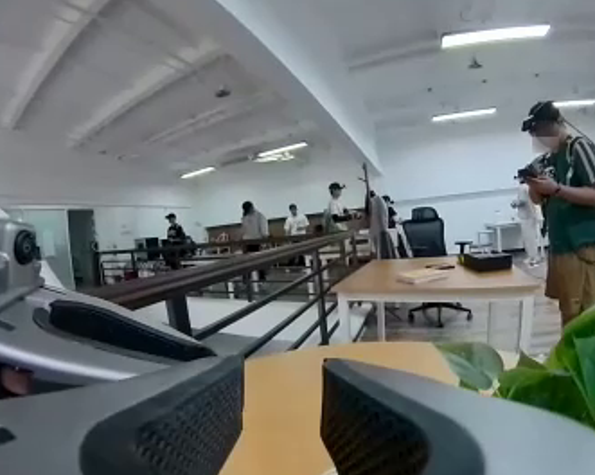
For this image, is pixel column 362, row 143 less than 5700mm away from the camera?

Yep.

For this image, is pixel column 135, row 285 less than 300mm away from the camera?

Nope.

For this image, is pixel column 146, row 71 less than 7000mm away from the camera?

Yep.

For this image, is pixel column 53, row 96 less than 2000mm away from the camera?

Nope.

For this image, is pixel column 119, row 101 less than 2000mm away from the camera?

Nope.

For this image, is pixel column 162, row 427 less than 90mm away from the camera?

Yep.

